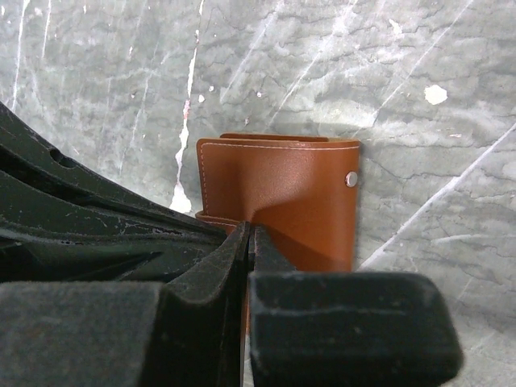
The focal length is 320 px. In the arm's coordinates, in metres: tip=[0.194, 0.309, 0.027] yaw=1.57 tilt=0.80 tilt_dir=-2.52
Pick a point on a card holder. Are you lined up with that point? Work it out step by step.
Card holder: at (293, 185)
Spot straight below the gripper: (276, 216)
Offset right in the picture ≈ 0.017 m
Offset up in the picture ≈ 0.022 m
Picture right, in the arm's axes = (cos(yaw), sin(yaw)) = (cos(1.57), sin(1.57)) = (0.001, 1.000)
Picture up, in the arm's axes = (-sin(yaw), cos(yaw)) = (-1.000, 0.001)
Move = offset right × picture right + offset up × picture up = 0.017 × (0.001, 1.000) + 0.022 × (-1.000, 0.001) = (-0.022, 0.017) m
Goal = tip + move = (0.194, 0.309) + (-0.022, 0.017) = (0.172, 0.326) m
Length of the move = √((-0.022)² + 0.017²) = 0.028 m
Lined up (within 0.02 m)? 0.028 ≥ 0.02, so no
